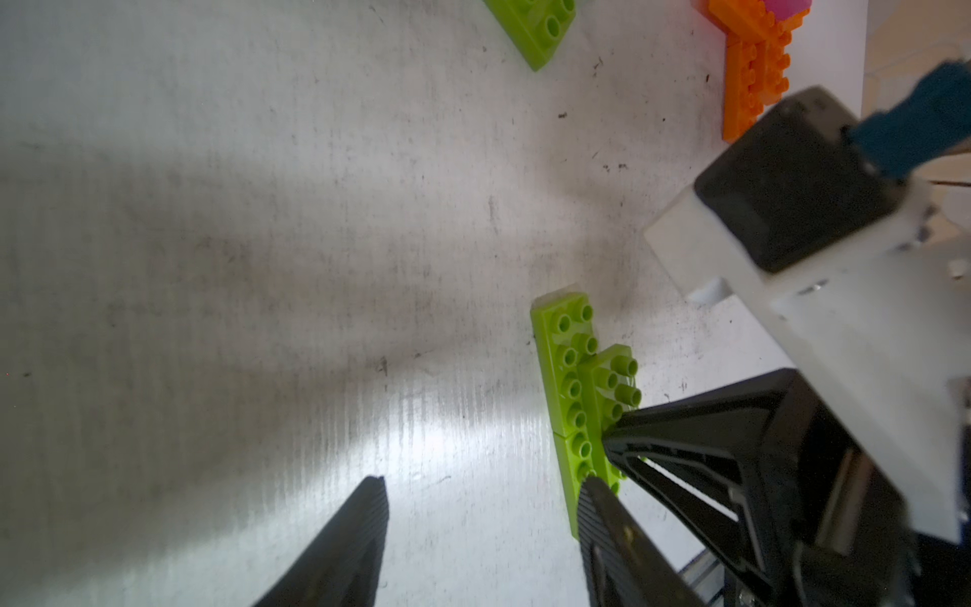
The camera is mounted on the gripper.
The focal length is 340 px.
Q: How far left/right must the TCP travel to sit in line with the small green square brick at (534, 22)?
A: 2.2 cm to the right
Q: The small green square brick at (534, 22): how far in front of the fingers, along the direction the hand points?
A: roughly 11.8 cm
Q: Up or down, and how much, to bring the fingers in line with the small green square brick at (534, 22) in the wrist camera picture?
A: 12.3 cm up
